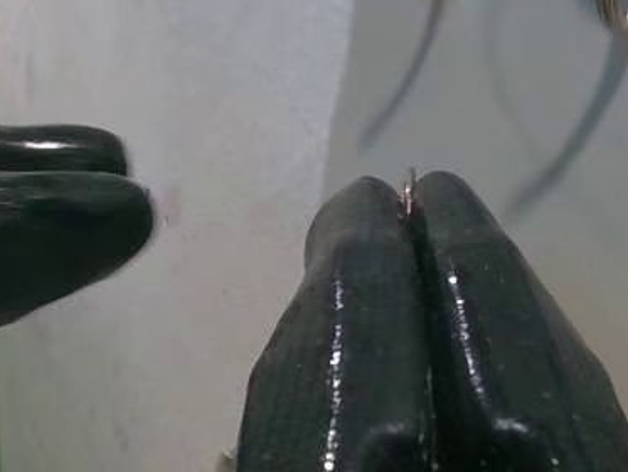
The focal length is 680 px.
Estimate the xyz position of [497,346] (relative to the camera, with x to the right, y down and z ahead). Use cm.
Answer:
(1.7, 1.0, 6.2)

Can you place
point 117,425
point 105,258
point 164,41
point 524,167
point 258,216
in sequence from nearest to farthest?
point 105,258 → point 524,167 → point 258,216 → point 164,41 → point 117,425

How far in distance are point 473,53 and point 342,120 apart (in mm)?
65

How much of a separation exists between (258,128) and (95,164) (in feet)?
0.47

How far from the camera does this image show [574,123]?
13.9 centimetres

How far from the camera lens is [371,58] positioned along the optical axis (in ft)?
0.66

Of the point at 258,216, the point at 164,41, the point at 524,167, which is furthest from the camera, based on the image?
the point at 164,41

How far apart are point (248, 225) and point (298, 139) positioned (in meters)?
0.06

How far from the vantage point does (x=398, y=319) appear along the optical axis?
0.215 feet

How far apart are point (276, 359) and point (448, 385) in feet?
0.05

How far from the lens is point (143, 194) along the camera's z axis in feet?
0.42

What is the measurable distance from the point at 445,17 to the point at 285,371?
0.432 feet

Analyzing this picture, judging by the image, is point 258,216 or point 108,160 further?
point 258,216

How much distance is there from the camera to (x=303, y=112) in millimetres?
241

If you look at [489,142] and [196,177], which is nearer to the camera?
[489,142]

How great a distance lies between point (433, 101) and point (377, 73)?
0.093ft

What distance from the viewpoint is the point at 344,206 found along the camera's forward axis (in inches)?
3.48

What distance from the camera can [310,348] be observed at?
0.06m

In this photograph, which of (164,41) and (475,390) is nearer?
(475,390)

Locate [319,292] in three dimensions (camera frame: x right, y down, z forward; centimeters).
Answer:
(0.1, 0.6, 6.9)

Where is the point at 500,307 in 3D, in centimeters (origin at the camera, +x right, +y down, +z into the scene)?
(1.8, 0.7, 6.6)

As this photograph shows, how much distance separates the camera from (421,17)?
17.8 centimetres

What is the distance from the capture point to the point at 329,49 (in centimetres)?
22.3
